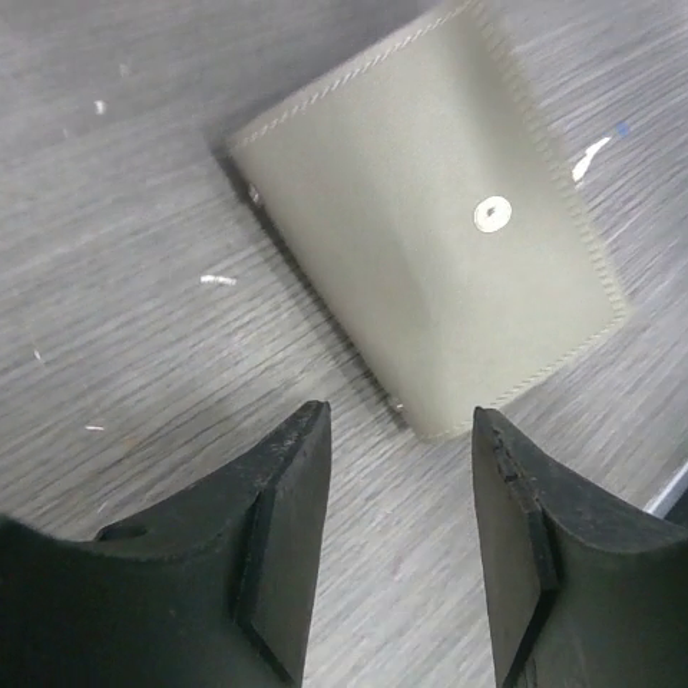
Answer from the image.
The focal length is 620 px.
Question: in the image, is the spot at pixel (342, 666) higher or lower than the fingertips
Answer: lower

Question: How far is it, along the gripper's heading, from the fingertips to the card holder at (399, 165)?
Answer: approx. 0.05 meters

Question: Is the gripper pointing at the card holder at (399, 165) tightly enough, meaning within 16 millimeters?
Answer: no

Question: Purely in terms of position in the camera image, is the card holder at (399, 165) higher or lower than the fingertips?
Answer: higher

